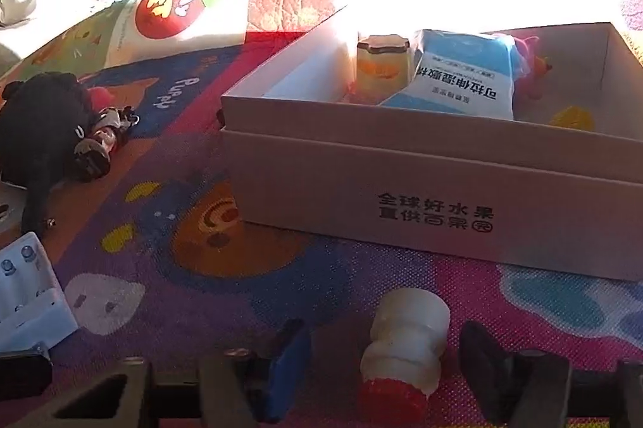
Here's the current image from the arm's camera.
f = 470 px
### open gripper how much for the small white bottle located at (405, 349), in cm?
2.4

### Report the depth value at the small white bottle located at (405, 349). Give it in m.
0.142

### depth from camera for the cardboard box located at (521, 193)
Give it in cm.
17.6

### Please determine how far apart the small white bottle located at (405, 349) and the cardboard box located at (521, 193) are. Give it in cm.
7.6

